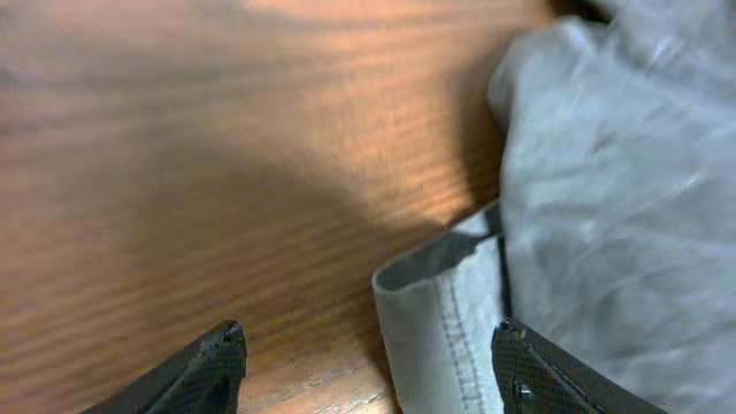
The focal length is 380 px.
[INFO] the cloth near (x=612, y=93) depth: 14.0 cm
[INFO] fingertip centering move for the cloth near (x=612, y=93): right by 9.2 cm / up by 4.9 cm
